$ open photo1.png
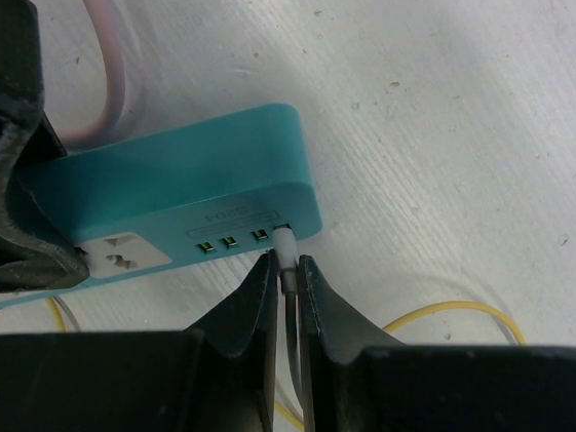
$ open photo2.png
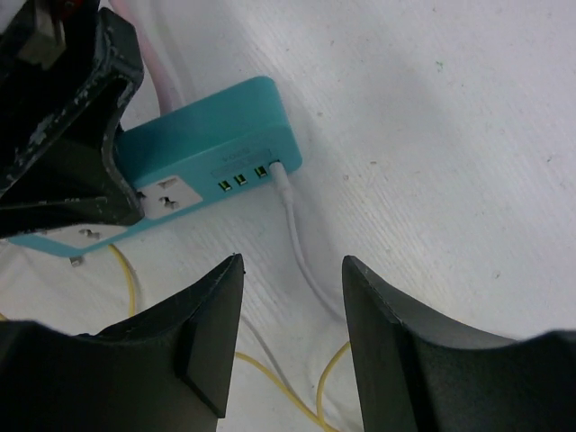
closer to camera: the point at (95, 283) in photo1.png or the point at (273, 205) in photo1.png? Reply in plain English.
The point at (273, 205) in photo1.png is nearer the lens.
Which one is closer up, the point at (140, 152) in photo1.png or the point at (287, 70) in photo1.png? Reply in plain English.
Closer: the point at (140, 152) in photo1.png
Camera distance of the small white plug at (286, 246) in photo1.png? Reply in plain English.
It's roughly 139 millimeters from the lens.
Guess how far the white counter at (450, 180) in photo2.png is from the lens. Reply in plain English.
214 millimeters, roughly.
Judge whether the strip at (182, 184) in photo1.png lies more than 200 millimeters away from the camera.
no
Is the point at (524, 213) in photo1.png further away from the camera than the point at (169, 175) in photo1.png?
yes
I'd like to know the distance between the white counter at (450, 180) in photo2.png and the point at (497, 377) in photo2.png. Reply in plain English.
Roughly 190 millimeters in a straight line.
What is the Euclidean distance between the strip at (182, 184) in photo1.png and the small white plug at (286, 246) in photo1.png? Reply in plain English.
roughly 40 millimeters
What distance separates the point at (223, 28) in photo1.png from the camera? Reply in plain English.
Approximately 172 millimeters.
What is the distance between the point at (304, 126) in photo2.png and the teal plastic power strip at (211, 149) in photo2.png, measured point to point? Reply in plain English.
The distance is about 73 millimeters.
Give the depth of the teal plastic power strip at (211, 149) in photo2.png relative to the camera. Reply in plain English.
About 165 millimeters from the camera.
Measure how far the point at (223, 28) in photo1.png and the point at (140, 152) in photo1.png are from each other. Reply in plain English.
It comes to 76 millimeters.
